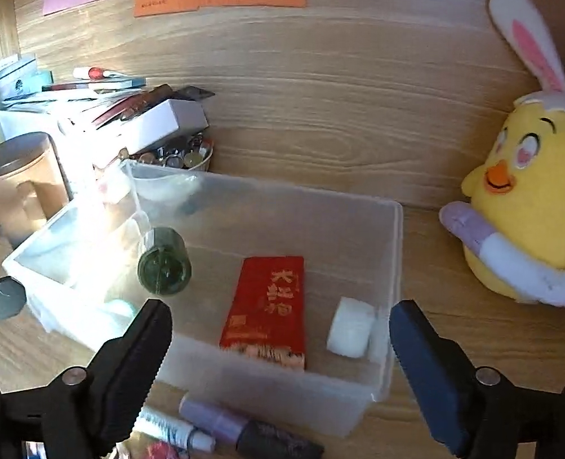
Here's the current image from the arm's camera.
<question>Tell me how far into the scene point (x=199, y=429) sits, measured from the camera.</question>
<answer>Approximately 17.8 centimeters</answer>
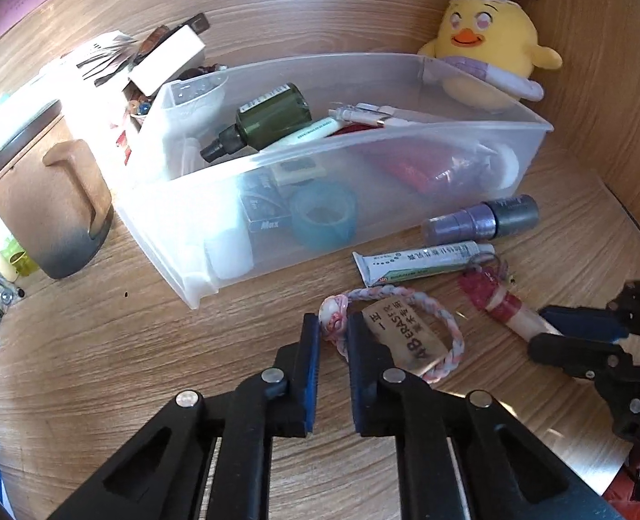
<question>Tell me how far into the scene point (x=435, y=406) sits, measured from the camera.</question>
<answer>Approximately 6.1 centimeters</answer>
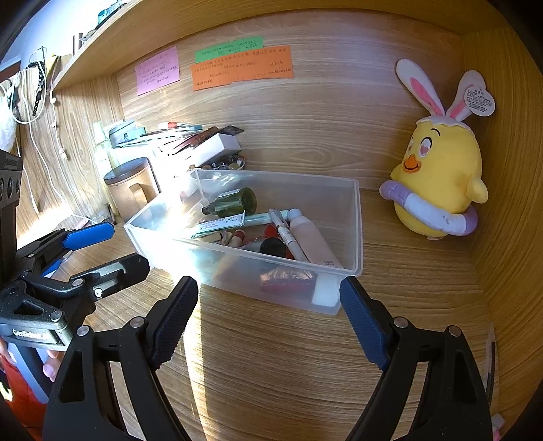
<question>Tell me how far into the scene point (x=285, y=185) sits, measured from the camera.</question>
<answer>Approximately 29.1 centimeters</answer>
